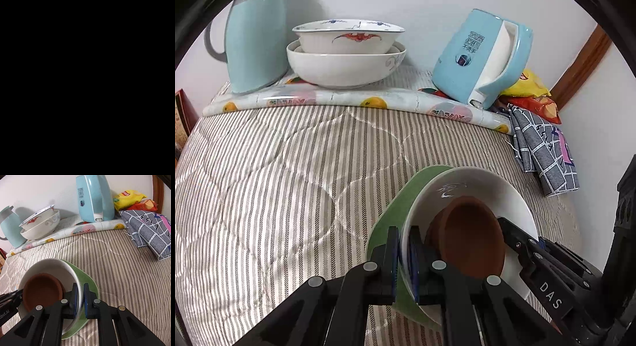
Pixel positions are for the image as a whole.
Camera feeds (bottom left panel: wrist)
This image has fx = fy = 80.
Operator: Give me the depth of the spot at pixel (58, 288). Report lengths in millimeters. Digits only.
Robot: 107
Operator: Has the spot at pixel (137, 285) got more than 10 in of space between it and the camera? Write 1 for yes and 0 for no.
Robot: 0
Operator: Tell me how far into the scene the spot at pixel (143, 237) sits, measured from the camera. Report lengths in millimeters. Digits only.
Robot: 168
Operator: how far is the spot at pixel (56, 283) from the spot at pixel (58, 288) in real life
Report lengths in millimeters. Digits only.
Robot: 8
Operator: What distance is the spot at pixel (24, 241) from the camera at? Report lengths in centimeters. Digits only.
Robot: 33.0
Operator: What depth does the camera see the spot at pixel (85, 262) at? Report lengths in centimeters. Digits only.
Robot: 20.2
